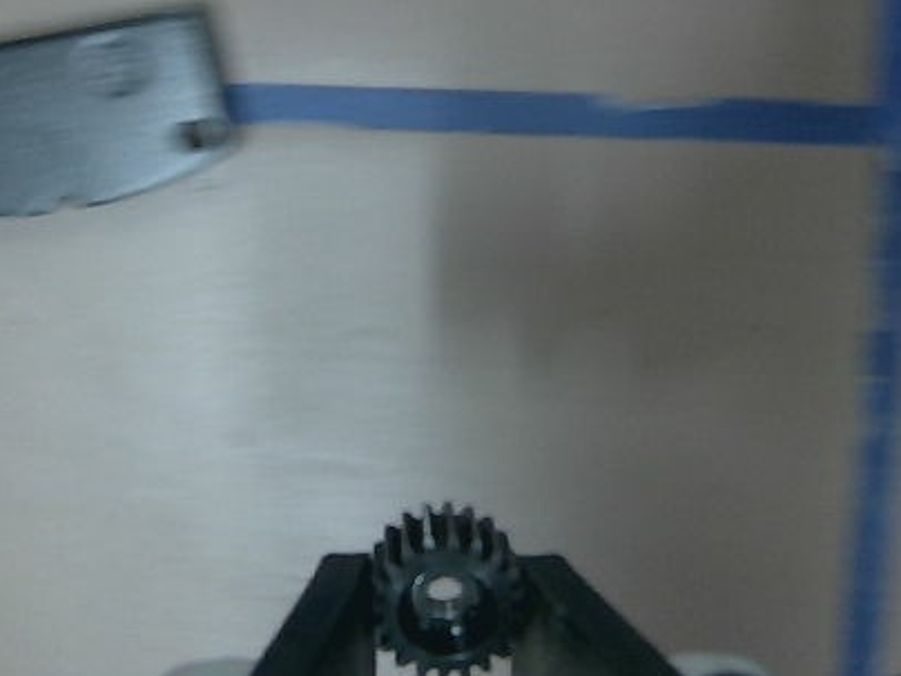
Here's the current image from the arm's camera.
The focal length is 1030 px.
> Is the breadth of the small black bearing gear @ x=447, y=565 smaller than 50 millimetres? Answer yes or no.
Yes
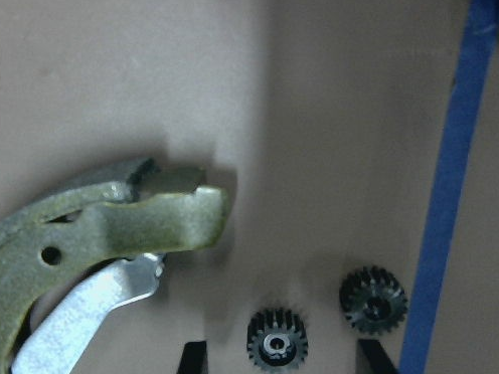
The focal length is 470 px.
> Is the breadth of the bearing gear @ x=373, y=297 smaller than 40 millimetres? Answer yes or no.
Yes
